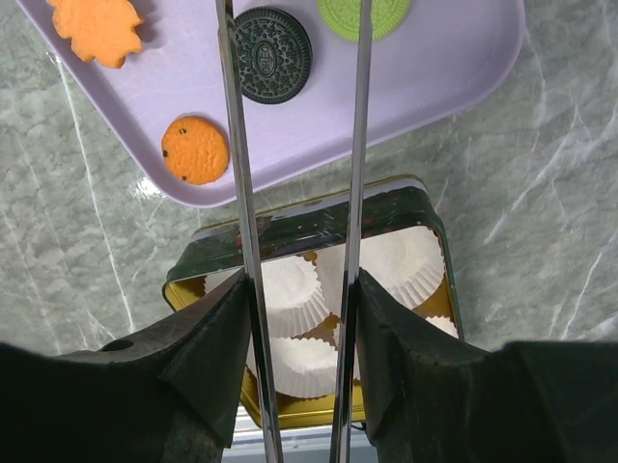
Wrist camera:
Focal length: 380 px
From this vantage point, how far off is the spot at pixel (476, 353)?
The depth is 2.7 in.
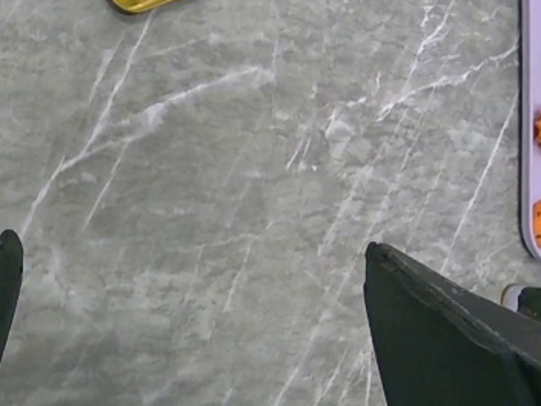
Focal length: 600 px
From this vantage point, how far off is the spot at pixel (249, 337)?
The depth is 15.5 in.
